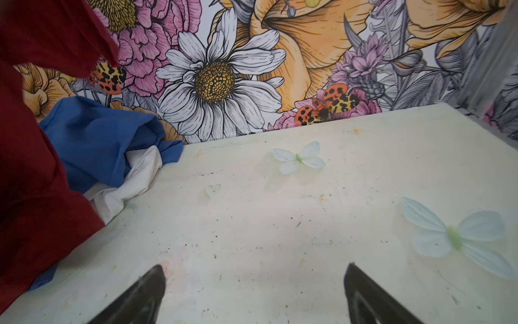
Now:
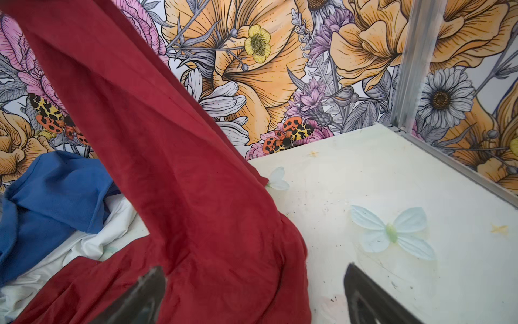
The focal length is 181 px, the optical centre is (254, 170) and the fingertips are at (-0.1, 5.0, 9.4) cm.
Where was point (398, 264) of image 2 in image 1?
[461, 276]
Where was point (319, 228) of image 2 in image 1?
[360, 218]
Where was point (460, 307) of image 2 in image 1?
out of view
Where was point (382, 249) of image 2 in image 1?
[440, 254]
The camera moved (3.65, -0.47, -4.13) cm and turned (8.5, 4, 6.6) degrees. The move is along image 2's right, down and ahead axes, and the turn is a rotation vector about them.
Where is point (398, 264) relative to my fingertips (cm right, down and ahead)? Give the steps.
Same point in image 1: (461, 276)
Lens distortion: small
Corrected for the turn = (461, 276) rotated by (-8.5, -4, -6.6) degrees = (463, 280)
Shift in x = 463 - 398 = 65 px
Pixels from centre = 463 - 254 = 209 px
Depth = (focal length · move right - pixels from centre · move ahead) / shift = (181 · 3.65 - 209 · (-4.13)) / 65 = (660.65 - (-863.17)) / 65 = 1523.82 / 65 = 23.4 cm
Right of the camera ≈ 18.6 cm
Down from the camera ≈ 11.2 cm
From the fingertips = (right, down, depth) - fingertips = (18.6, 11.2, 23.4) - (-0.1, 5.0, 9.4) = (18.7, 6.2, 14.0) cm
If I closed now, would that point be between the fingertips? no
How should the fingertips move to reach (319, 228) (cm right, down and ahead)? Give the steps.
Same point in image 1: (360, 218)
Lens distortion: small
Corrected for the turn = (360, 218) rotated by (-8.5, -4, -6.6) degrees = (354, 233)
Shift in x = 354 - 319 = 35 px
Pixels from centre = 354 - 254 = 100 px
Depth = (focal length · move right - pixels from centre · move ahead) / shift = (181 · 3.65 - 100 · (-4.13)) / 35 = (660.65 - (-413)) / 35 = 1073.65 / 35 = 30.7 cm
Right of the camera ≈ 10.9 cm
Down from the camera ≈ 9.1 cm
From the fingertips = (right, down, depth) - fingertips = (10.9, 9.1, 30.7) - (-0.1, 5.0, 9.4) = (11.0, 4.1, 21.3) cm
If I closed now, would that point be between the fingertips? no
